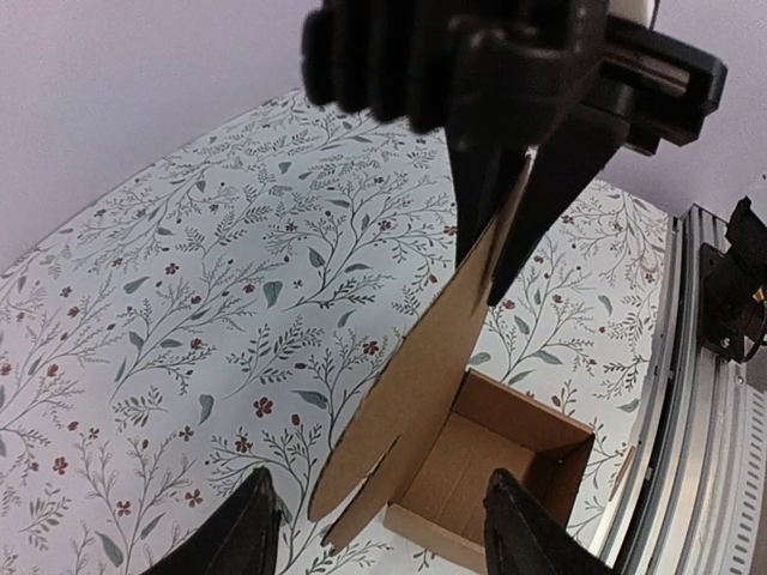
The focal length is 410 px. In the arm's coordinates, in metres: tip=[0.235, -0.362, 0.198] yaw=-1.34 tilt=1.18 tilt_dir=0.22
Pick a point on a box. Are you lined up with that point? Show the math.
Box: pixel (505, 428)
Going straight down, the gripper lands at: (369, 552)
Error right in the picture ≈ 0.100 m
Error up in the picture ≈ 0.088 m
Picture right, in the arm's axes = (cos(yaw), sin(yaw)) = (cos(-1.34), sin(-1.34)) = (0.229, -0.973)
Picture up, in the arm's axes = (-sin(yaw), cos(yaw)) = (0.973, 0.229)
Move = error right × picture right + error up × picture up = 0.100 × (0.229, -0.973) + 0.088 × (0.973, 0.229) = (0.109, -0.077) m
Target = tip + move = (0.235, -0.362) + (0.109, -0.077) = (0.344, -0.439) m
Length of the move = √(0.109² + (-0.077)²) = 0.133 m
Lined up (within 0.02 m)? 0.133 ≥ 0.02, so no
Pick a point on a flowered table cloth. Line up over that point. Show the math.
Flowered table cloth: pixel (198, 334)
Going straight down, the gripper lands at: (369, 552)
Error right in the picture ≈ -0.163 m
Error up in the picture ≈ 0.177 m
Picture right, in the arm's axes = (cos(yaw), sin(yaw)) = (cos(-1.34), sin(-1.34)) = (0.229, -0.973)
Picture up, in the arm's axes = (-sin(yaw), cos(yaw)) = (0.973, 0.229)
Move = error right × picture right + error up × picture up = -0.163 × (0.229, -0.973) + 0.177 × (0.973, 0.229) = (0.135, 0.199) m
Target = tip + move = (0.235, -0.362) + (0.135, 0.199) = (0.370, -0.163) m
Length of the move = √(0.135² + 0.199²) = 0.240 m
Lined up already (within 0.02 m)? 0.240 ≥ 0.02, so no
